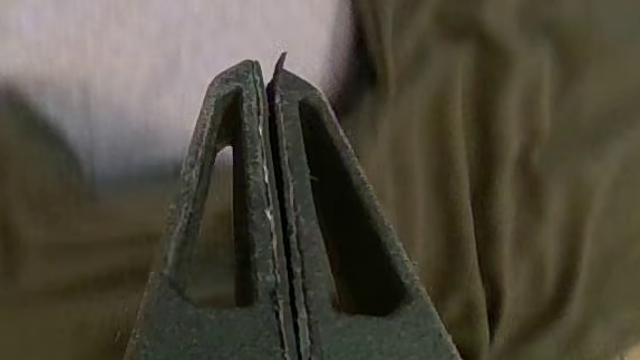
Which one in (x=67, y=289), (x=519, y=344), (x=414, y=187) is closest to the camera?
(x=67, y=289)

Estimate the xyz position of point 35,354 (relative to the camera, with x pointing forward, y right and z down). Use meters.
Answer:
(0.253, -0.102, 0.063)

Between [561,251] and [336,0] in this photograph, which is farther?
[561,251]

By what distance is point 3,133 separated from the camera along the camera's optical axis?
0.624ft

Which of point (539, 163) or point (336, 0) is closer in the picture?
point (336, 0)

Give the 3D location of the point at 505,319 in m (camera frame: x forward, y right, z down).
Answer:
(0.353, 0.081, 0.062)

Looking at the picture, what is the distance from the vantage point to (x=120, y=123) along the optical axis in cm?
22.1

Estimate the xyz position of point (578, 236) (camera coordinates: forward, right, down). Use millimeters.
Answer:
(336, 108, 23)

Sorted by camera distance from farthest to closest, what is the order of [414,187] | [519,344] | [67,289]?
1. [519,344]
2. [414,187]
3. [67,289]

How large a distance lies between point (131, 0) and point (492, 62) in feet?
0.445

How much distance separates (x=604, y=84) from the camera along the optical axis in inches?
11.77

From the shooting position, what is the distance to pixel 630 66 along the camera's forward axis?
0.303 meters

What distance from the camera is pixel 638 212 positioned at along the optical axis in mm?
345

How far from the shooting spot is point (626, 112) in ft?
1.023

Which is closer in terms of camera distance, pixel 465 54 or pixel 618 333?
pixel 465 54

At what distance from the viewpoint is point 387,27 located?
0.244m

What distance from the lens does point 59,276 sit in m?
0.220

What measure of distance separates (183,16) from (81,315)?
0.348ft

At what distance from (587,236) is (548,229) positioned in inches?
0.90

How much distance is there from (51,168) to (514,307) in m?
0.230

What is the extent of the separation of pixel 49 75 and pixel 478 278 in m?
0.202

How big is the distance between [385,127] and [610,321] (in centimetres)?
19.5

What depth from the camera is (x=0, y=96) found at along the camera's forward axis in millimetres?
192
